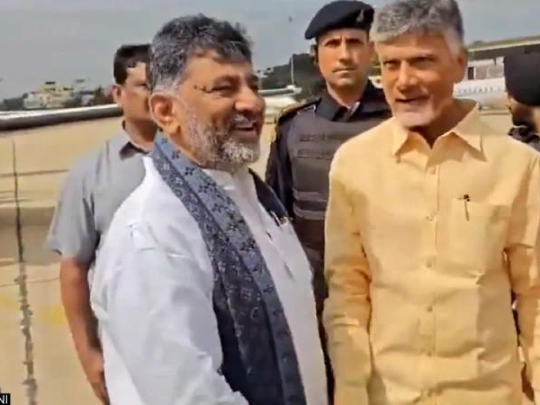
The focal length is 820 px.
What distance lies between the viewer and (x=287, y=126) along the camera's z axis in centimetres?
240

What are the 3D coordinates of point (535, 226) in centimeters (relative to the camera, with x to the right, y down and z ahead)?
(51, 5, 156)

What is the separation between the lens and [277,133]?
2.44 m

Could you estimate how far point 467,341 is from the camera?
155cm

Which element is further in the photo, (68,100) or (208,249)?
(68,100)

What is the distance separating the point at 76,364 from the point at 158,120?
3.55 metres

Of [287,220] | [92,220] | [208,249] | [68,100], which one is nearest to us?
[208,249]

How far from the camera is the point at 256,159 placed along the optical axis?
140 cm

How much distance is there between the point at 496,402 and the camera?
1573mm

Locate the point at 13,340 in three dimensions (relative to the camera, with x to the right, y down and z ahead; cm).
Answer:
(-158, 85, 515)

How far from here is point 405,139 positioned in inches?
63.1

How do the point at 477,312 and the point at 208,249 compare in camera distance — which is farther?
the point at 477,312

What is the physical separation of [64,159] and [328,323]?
13114 millimetres

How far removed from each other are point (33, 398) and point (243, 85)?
10.6ft

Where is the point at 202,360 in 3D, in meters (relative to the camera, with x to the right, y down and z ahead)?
(-0.10, 0.22, 1.17)

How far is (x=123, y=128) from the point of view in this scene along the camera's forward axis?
2.53 meters

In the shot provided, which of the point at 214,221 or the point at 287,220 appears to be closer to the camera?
the point at 214,221

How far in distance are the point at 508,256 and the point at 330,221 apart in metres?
0.36

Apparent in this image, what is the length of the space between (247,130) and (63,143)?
1620 centimetres

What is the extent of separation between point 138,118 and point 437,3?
46.2 inches

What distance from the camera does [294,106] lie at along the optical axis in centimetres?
246

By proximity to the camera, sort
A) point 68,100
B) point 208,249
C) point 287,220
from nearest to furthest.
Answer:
point 208,249
point 287,220
point 68,100

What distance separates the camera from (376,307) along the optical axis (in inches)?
64.5
